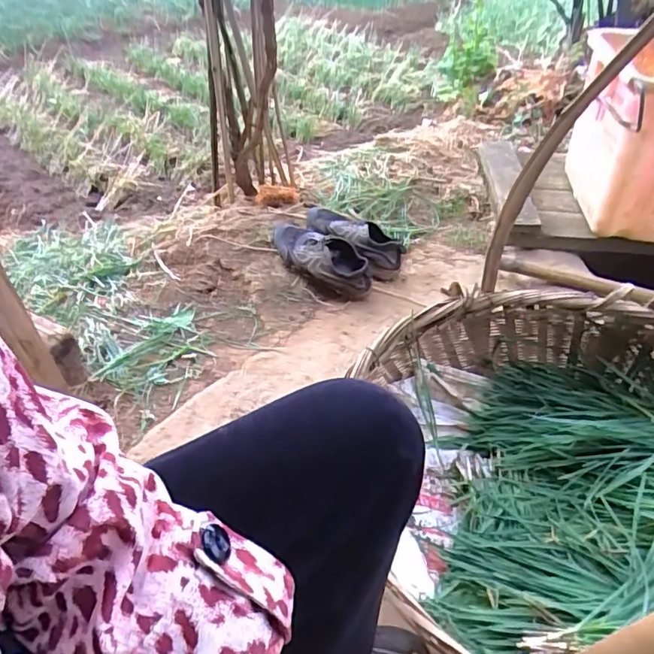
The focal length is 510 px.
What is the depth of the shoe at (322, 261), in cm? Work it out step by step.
Edge pixels: (273, 232), (371, 282)
Real size parallel to the image plane ≈ 25.9 cm
Size in pixels = √((371 - 273)² + (282 - 232)²) = 110 px
Depth = focal length · real size / size in pixels = 510 · 25.9 / 110 = 120.1 cm
